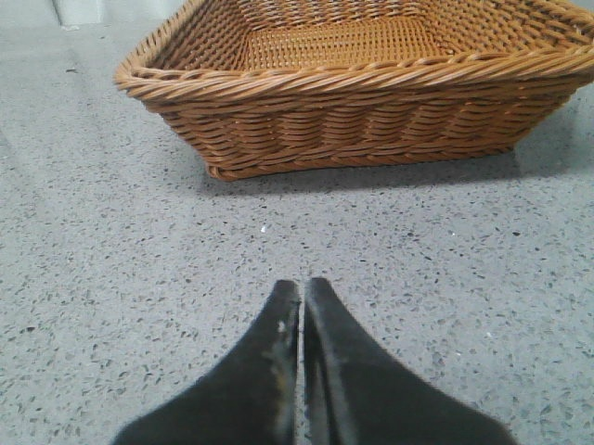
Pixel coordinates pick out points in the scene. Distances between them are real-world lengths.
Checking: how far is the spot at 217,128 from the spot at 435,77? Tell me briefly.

Estimated: 4.1 inches.

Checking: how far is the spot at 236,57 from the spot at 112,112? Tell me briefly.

Estimated: 4.4 inches.

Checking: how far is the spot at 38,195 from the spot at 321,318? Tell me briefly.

Estimated: 9.3 inches.

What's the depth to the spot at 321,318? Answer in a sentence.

It's about 3.5 inches away.

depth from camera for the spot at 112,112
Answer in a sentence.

Its depth is about 14.3 inches.

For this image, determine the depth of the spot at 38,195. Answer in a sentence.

I'd estimate 10.5 inches.

